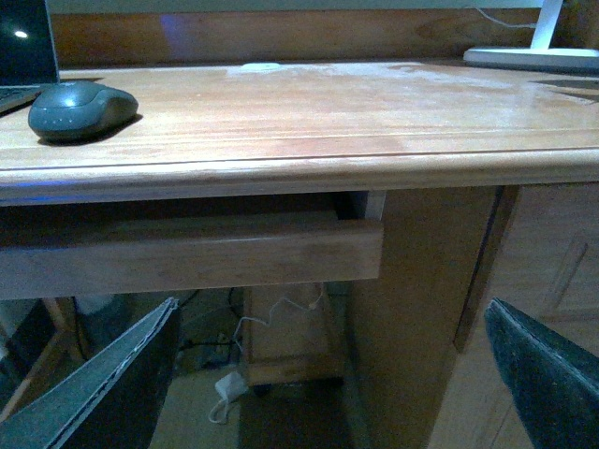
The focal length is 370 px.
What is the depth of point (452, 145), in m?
0.27
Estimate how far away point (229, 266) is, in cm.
28.9
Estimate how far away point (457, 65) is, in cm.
62.8
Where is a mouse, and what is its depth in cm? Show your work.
Location: (80, 109)
Opposite edges: (29, 111), (137, 111)
Size in pixels = 137 - 29 = 108 px
Real size ≈ 8.5 cm
Distance from the camera = focal length × real size / size in pixels = 370 × 8.5 / 108 = 29.1 cm
